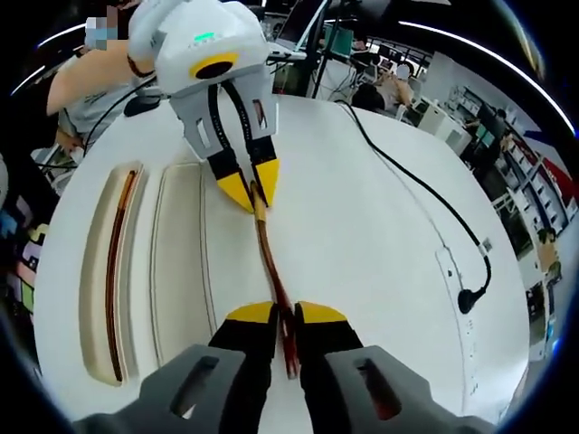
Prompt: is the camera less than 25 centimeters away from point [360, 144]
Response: no

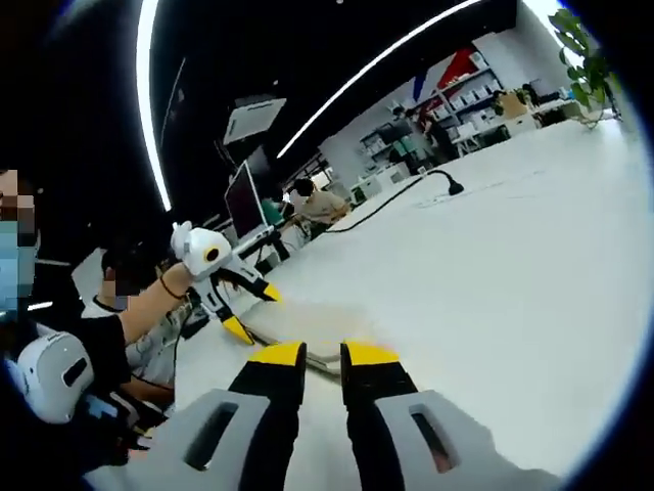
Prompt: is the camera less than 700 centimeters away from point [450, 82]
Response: yes

